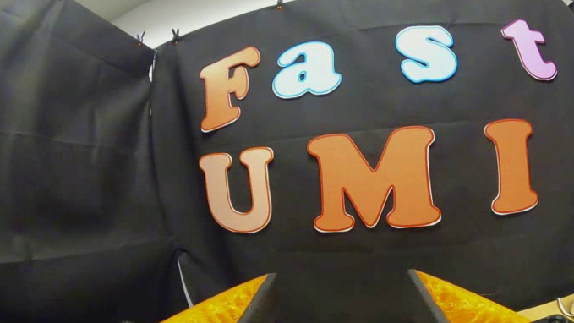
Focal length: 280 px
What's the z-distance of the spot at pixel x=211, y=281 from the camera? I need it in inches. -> 39.1in, roughly.
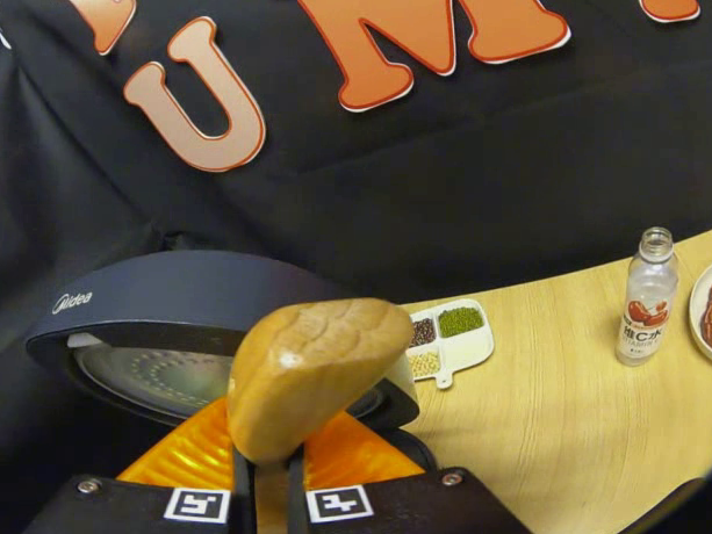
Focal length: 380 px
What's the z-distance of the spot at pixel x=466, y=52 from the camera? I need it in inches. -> 16.6in, roughly.
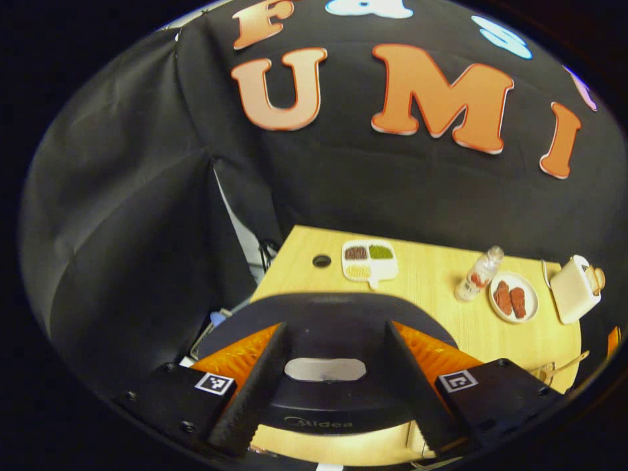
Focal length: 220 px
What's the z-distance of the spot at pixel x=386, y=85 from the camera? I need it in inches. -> 13.5in, roughly.
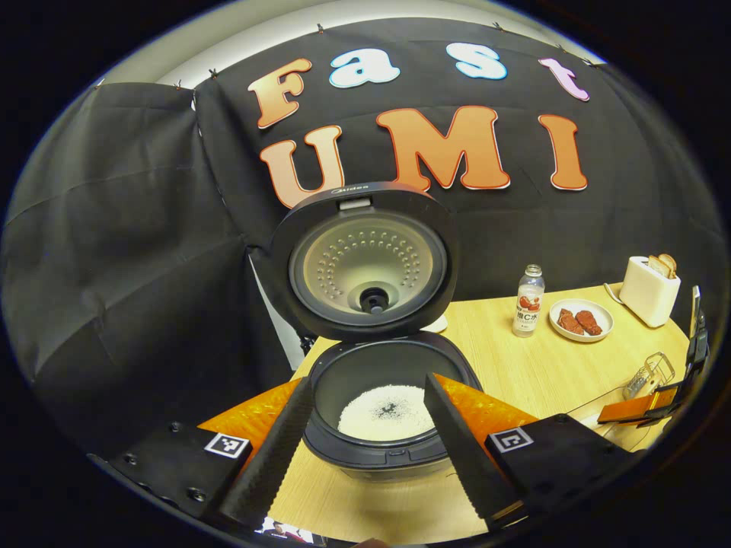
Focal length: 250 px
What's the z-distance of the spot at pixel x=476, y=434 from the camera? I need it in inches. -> 2.8in, roughly.
